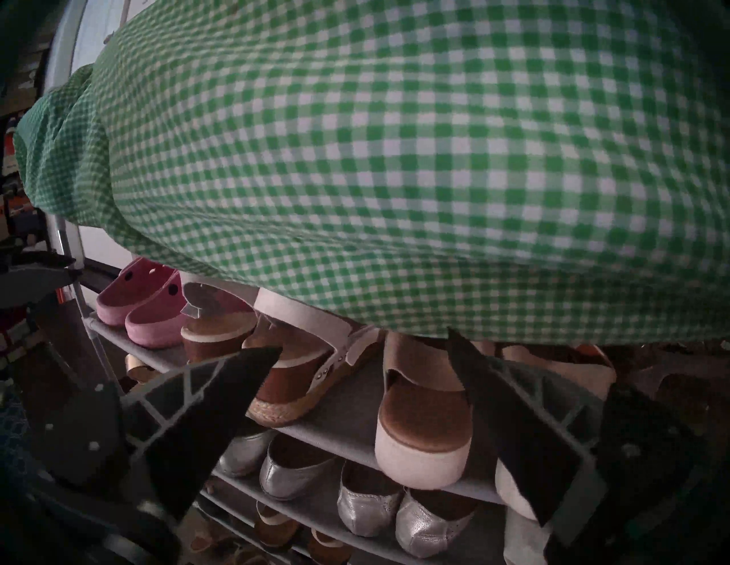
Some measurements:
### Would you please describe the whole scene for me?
A rack with several shelves holds pairs of shoes, including pink clogs, sandals with thick soles and shiny silver shoes. A large piece of green and white checked fabric fills the upper part of the view. Two dark gripper fingers reach in from the lower left and right.

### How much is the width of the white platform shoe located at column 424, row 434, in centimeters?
about 6.2 cm

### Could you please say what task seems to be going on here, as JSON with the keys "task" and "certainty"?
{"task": "reaching with a gripper toward shoes on a rack", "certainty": "medium"}

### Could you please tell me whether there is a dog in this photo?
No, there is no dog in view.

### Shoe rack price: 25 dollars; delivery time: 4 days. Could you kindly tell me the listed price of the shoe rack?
The listed price of the shoe rack is 25 dollars.

